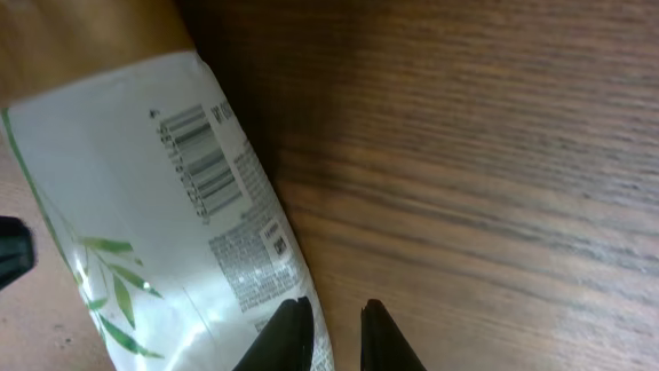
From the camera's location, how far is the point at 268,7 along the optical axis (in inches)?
3.85

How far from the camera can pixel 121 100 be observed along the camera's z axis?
83mm

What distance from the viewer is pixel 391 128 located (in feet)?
0.338

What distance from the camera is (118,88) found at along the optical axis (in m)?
0.082

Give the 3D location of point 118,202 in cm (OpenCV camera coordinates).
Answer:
(-5.0, 0.4, 8.7)

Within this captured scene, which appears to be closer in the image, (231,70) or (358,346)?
(231,70)

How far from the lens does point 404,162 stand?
106mm

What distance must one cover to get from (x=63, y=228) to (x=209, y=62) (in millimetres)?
60

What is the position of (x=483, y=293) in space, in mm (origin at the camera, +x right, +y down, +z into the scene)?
(49, 35, 119)

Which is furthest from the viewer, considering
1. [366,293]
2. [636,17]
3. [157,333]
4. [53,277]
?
[53,277]

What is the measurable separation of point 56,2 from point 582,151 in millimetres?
123

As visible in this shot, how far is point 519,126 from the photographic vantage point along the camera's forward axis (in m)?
0.092

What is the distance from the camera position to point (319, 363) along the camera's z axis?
13.4 centimetres

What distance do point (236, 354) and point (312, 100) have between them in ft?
0.252

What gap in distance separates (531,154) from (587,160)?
0.042 feet

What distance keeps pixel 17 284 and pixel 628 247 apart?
305mm

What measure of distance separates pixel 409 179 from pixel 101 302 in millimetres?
89

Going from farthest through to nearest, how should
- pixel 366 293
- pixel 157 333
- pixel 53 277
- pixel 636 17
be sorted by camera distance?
1. pixel 53 277
2. pixel 366 293
3. pixel 157 333
4. pixel 636 17

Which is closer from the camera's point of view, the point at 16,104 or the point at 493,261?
the point at 16,104

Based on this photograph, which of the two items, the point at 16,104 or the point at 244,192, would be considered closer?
the point at 16,104

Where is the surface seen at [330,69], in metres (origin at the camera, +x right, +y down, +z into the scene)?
(0.000, -0.032, 0.101)

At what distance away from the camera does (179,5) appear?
10.6 cm

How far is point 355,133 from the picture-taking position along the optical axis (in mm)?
107
